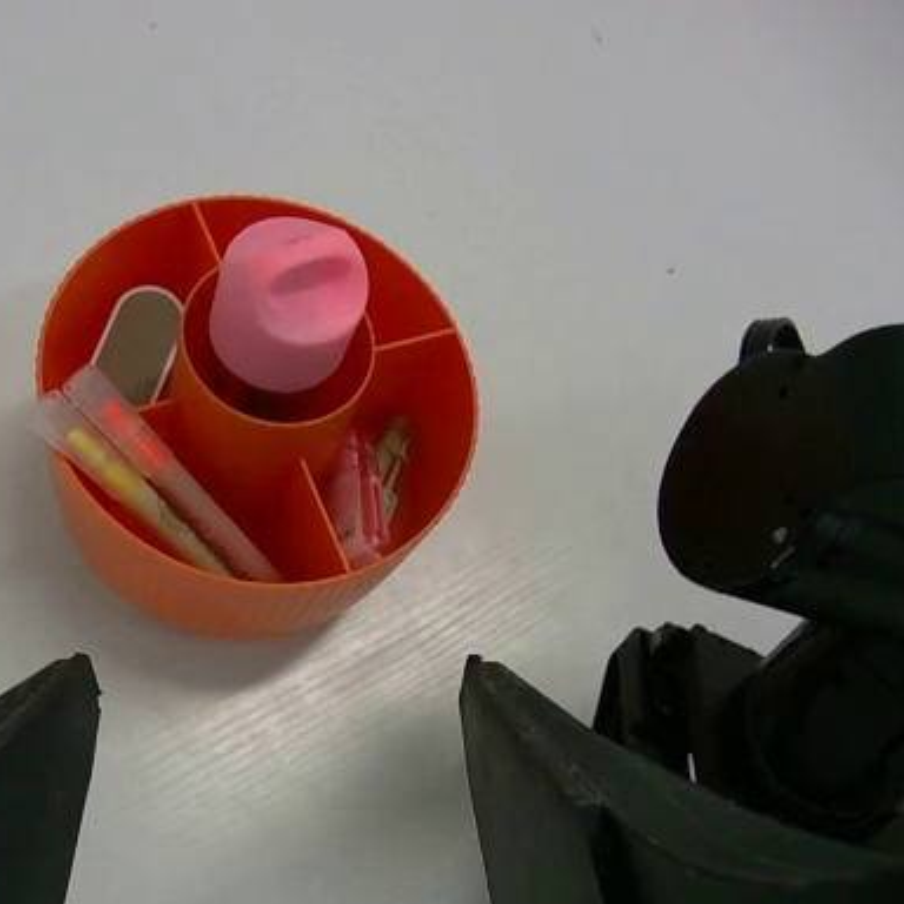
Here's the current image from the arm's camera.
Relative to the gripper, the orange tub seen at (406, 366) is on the right.
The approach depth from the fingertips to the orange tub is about 19.4 cm.
